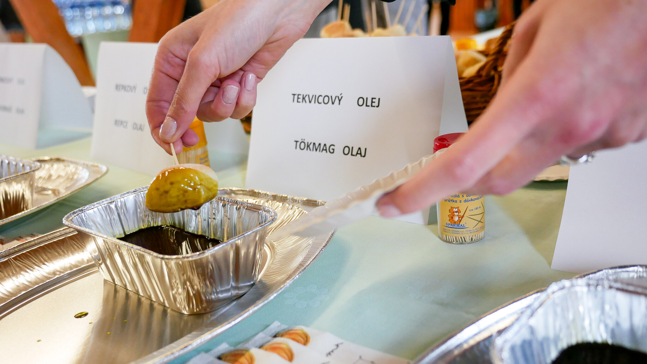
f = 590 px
Before I do anything, I need to know how wide the white paper card located at (351, 112) is. [cm] A rough figure will do. Format: JSON
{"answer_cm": 20}
To grasp the yellow jar with red cap located at (459, 208), what opening width is needed? [cm] A rough figure will do. Format: JSON
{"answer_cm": 4}
Let me check the distance from the white paper card located at (351, 112) to the wicker basket located at (484, 78). [cm] A rough figure will do. Format: JSON
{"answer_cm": 14}
Guess the length of the yellow jar with red cap located at (459, 208). [cm] A rough figure will do. Format: JSON
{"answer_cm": 8}
